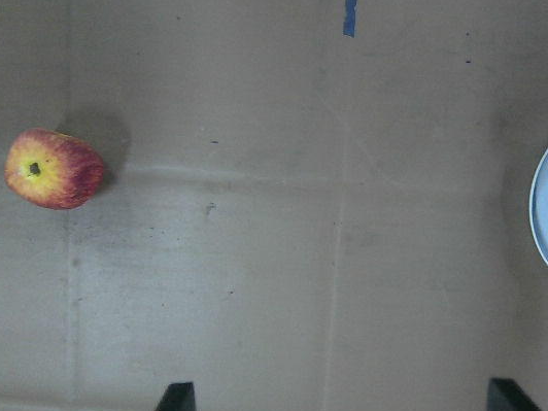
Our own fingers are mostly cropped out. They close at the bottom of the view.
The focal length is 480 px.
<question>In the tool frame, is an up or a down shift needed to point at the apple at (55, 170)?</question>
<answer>up</answer>
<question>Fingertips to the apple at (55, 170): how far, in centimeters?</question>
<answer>approx 32 centimeters</answer>
